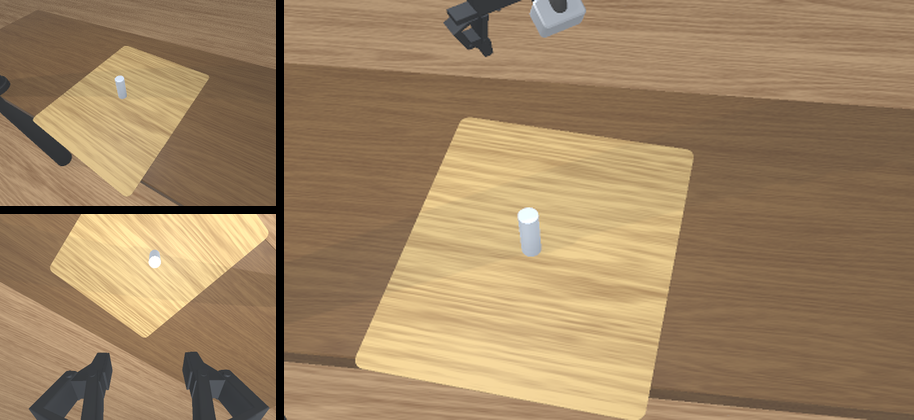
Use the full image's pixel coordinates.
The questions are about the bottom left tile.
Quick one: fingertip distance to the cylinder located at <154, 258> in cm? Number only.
27.4
